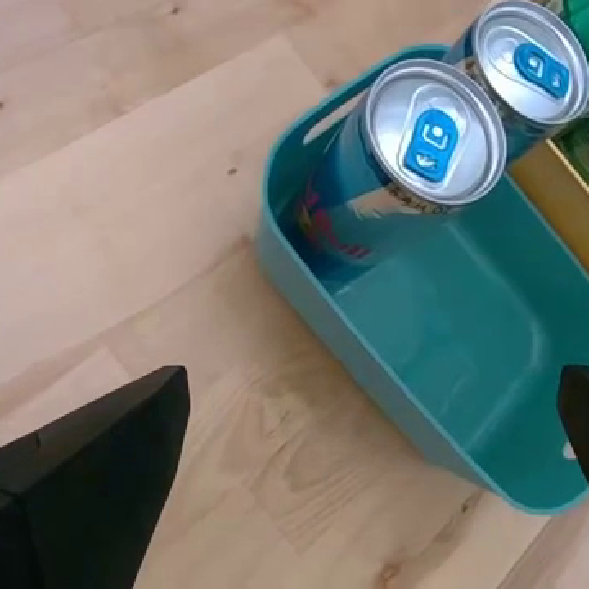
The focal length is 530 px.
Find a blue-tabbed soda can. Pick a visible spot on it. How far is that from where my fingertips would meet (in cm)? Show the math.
Where the fingertips would meet: at (372, 392), depth ≈ 11.0 cm
Blue-tabbed soda can: at (411, 164), depth ≈ 17.3 cm
Ahead = object depth - fingertip depth = 17.3 - 11.0 = 6.3 cm
Right of the fingertips ≈ 1.8 cm
Down from the fingertips ≈ -6.3 cm
Total distance = √(ahead² + right² + down²) = √(6.3² + 1.8² + (-6.3)²) = 9.1 cm
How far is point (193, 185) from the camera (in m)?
0.288
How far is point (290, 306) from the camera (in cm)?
29.3
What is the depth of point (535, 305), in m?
0.338
